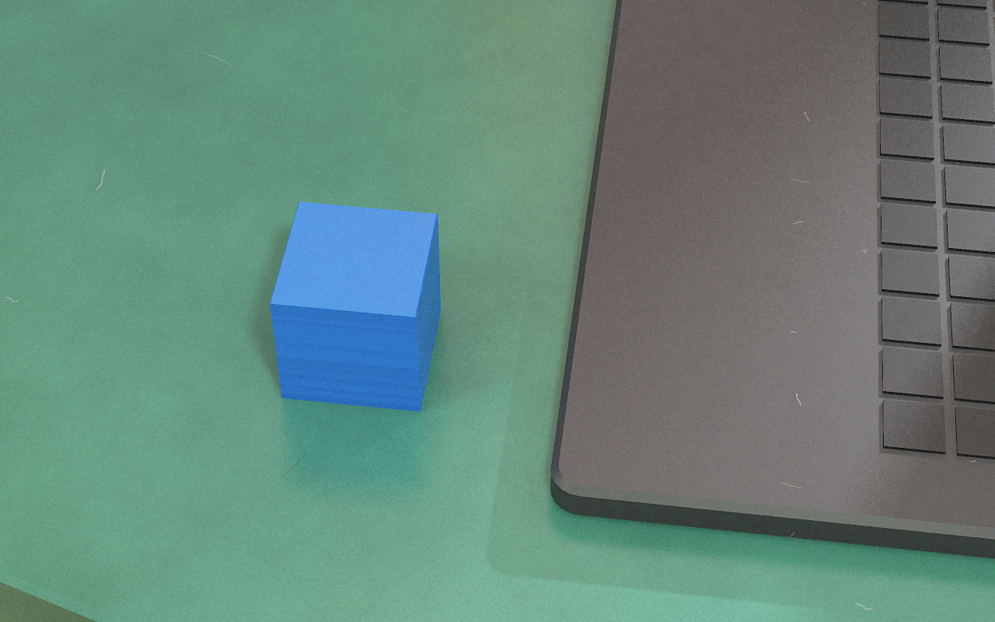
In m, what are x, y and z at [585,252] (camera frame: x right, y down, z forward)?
(0.025, -0.017, 0.548)

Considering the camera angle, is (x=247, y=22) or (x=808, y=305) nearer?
(x=808, y=305)

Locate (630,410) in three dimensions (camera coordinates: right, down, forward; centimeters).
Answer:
(3.5, 2.6, 50.7)

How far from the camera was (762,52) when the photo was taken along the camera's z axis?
608mm

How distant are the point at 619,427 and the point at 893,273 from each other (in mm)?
97

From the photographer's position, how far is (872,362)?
51.8cm

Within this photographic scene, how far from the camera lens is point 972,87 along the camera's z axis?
1.953 feet

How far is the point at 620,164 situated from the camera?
57.2 centimetres

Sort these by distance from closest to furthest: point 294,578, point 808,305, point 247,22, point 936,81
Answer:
1. point 294,578
2. point 808,305
3. point 936,81
4. point 247,22

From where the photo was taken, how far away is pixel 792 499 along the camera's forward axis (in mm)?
486

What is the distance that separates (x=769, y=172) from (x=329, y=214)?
13.7cm

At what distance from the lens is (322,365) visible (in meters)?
0.512

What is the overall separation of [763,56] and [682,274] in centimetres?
10.2

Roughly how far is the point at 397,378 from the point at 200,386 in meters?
0.058

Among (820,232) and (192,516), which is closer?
(192,516)

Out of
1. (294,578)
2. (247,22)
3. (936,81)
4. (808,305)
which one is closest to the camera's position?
(294,578)

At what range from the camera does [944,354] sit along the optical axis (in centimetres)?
52.0

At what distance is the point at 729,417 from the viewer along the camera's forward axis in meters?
0.505

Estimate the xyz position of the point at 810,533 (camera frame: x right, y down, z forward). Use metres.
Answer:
(0.080, 0.057, 0.489)

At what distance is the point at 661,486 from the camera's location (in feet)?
1.605

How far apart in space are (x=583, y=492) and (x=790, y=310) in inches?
3.40

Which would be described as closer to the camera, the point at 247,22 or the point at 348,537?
the point at 348,537

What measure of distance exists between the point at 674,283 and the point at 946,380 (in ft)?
0.262
